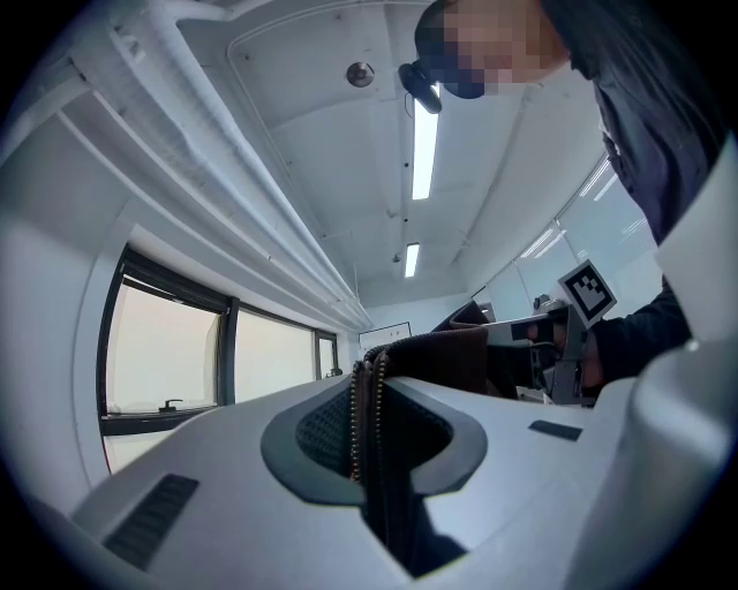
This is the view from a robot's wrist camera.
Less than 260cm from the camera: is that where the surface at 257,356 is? Yep
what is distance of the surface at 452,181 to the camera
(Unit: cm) 212
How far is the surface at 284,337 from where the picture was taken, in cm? 197
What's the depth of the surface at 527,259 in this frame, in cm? 233
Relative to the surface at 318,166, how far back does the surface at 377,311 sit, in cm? 253
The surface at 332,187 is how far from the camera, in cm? 202
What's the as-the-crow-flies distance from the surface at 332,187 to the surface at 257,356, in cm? 215
